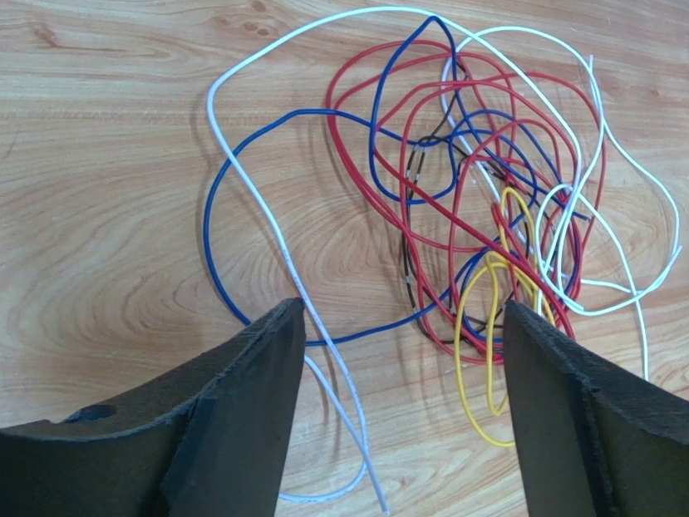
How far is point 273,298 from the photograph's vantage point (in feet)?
0.671

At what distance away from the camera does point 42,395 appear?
0.169 metres

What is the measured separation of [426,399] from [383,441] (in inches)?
1.02

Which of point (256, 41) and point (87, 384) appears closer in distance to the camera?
point (87, 384)

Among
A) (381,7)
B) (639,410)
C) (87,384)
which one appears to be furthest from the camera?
(381,7)

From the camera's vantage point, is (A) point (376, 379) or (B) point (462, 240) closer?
(A) point (376, 379)

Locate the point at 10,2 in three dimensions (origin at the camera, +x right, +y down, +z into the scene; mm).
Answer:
(-107, -82, 184)

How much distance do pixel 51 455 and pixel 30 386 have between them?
140mm

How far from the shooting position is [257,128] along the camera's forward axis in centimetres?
21.4

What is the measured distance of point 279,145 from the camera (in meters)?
0.217

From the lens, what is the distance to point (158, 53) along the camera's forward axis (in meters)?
0.202

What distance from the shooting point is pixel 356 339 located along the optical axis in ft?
0.709

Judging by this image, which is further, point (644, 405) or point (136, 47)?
point (136, 47)

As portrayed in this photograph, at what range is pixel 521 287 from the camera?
10.00 inches

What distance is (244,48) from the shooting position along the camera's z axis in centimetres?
21.7

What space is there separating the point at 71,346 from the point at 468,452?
0.518 ft

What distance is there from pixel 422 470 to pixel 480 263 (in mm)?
95

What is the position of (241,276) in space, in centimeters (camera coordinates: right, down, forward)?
(-3.7, 0.6, 20.1)

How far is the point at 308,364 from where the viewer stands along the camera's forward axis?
205 mm

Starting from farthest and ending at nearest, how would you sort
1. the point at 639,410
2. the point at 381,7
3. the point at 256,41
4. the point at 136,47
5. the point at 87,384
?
the point at 381,7
the point at 256,41
the point at 136,47
the point at 87,384
the point at 639,410

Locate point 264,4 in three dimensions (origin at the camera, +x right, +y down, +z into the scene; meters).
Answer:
(-0.032, -0.105, 0.225)

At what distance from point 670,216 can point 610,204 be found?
0.199 ft

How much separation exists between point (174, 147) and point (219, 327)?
6.6 centimetres
